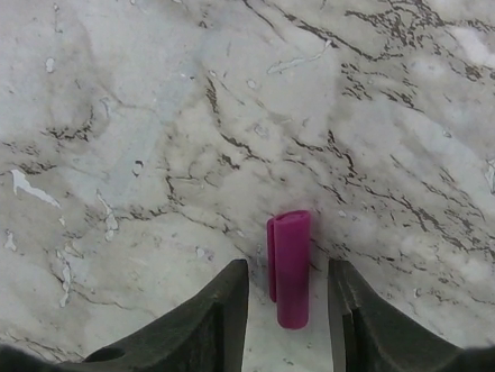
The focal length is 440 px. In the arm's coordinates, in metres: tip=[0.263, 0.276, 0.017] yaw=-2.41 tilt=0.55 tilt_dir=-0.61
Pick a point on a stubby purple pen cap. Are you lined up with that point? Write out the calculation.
Stubby purple pen cap: at (290, 228)
Spot straight below the gripper: (288, 267)
Error right in the image ≈ 0.002 m
Error up in the image ≈ 0.017 m
Image right, in the arm's axes = (cos(yaw), sin(yaw)) = (cos(-2.41), sin(-2.41)) = (-0.744, -0.668)
Image up, in the arm's axes = (-sin(yaw), cos(yaw)) = (0.668, -0.744)
Move = error right × image right + error up × image up = 0.002 × (-0.744, -0.668) + 0.017 × (0.668, -0.744) = (0.010, -0.014) m
Target = tip + move = (0.263, 0.276) + (0.010, -0.014) = (0.273, 0.262) m
Length of the move = √(0.010² + (-0.014)²) = 0.017 m
Lined up (within 0.02 m)? 0.017 < 0.02, so yes
